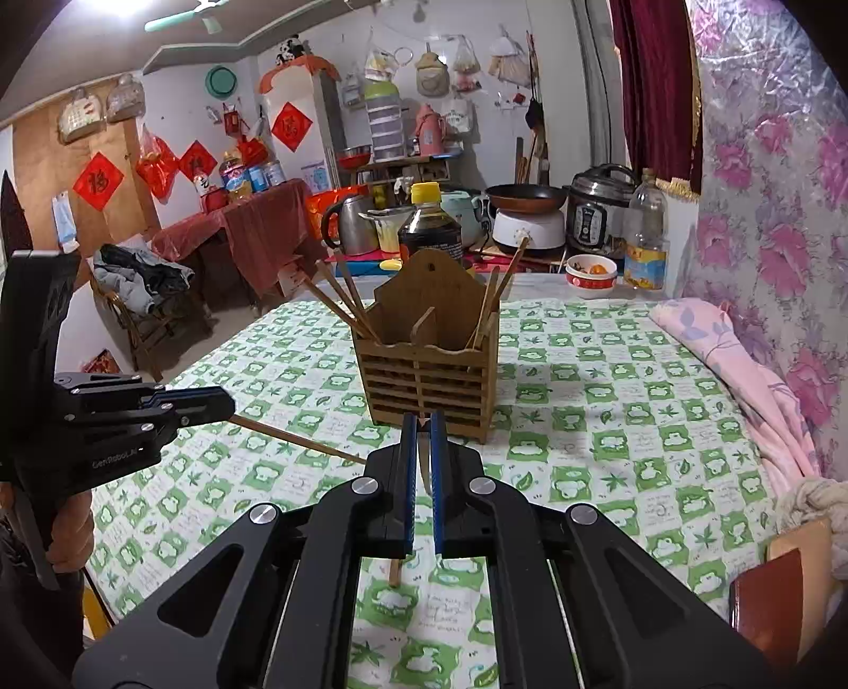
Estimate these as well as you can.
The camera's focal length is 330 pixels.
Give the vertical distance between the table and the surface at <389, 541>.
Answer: Around 20.2 cm.
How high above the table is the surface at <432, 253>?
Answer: Around 18.8 cm.
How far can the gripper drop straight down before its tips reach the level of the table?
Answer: Around 17.8 cm.
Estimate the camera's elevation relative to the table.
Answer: Around 27.3 cm.
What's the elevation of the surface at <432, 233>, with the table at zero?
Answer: Around 20.5 cm.
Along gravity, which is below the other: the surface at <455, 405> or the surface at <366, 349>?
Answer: The surface at <455, 405>.
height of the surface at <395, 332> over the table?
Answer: Around 9.7 cm.
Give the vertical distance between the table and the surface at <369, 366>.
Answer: Around 8.4 cm.
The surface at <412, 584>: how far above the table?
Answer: Around 0.0 cm.
